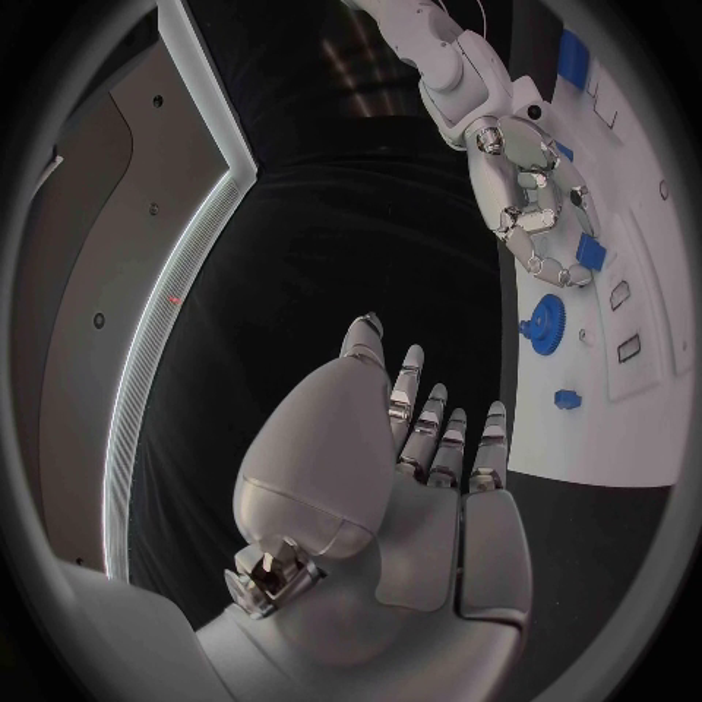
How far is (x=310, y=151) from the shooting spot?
3.553 feet

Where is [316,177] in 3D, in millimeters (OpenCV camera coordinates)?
(-231, -857, 1049)

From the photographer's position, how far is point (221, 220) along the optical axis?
1083 mm

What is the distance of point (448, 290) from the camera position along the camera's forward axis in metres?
0.683

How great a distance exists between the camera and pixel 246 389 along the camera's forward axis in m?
0.723

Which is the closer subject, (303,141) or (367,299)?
(367,299)

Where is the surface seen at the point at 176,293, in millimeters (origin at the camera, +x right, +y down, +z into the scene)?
(-1096, -290, 931)

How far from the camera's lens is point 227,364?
77.4 cm

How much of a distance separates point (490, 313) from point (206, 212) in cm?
161.5

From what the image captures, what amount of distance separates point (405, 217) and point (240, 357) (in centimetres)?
88.0

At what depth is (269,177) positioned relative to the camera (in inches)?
46.80

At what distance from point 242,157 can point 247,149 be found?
0.232 feet

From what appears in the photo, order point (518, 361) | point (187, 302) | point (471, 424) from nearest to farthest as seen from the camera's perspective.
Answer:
point (518, 361)
point (471, 424)
point (187, 302)

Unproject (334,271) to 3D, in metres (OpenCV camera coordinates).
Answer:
(-0.082, -0.264, 0.797)

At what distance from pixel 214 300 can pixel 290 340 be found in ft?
1.832

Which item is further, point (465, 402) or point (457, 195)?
point (457, 195)

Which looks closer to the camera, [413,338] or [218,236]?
[413,338]

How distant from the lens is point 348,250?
818 mm

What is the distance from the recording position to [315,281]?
0.801 meters

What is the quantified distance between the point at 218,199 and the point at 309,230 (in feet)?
2.567

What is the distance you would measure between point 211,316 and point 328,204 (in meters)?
0.768

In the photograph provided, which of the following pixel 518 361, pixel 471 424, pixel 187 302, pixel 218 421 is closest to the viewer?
pixel 518 361

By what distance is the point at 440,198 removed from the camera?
0.838 metres
